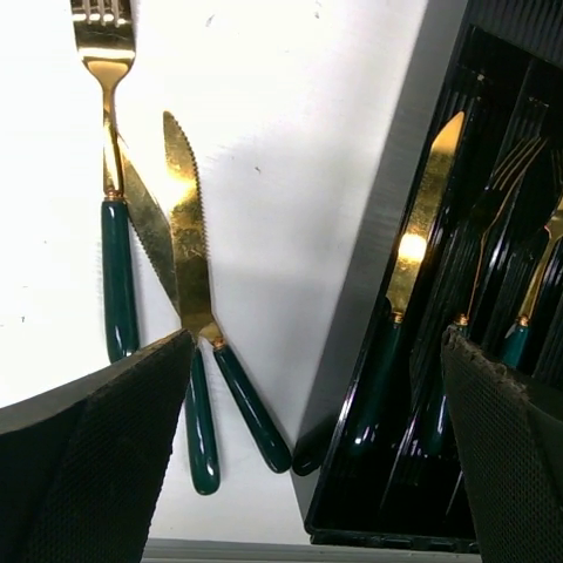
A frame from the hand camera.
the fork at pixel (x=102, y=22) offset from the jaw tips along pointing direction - 129 mm
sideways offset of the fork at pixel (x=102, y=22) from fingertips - left by 94 mm
